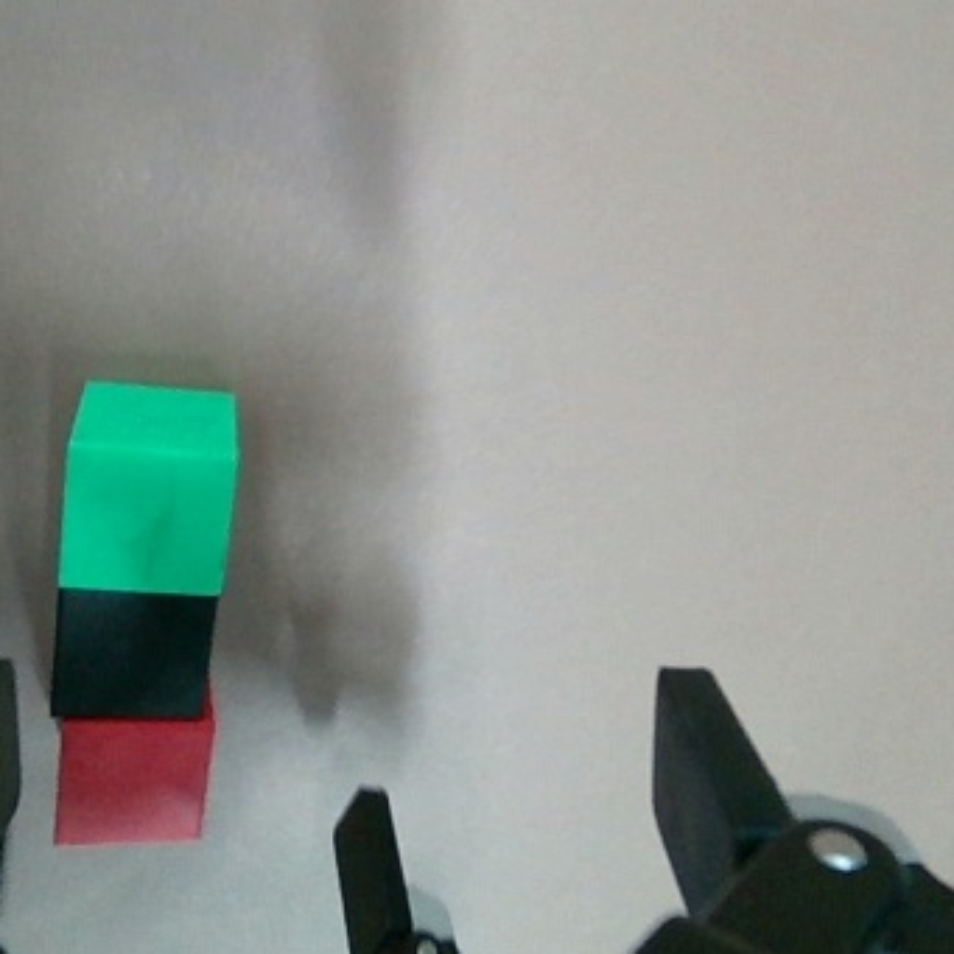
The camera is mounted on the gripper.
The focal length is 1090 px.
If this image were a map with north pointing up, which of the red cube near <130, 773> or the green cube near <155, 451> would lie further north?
The green cube.

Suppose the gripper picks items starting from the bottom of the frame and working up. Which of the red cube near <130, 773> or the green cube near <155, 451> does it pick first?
The red cube.

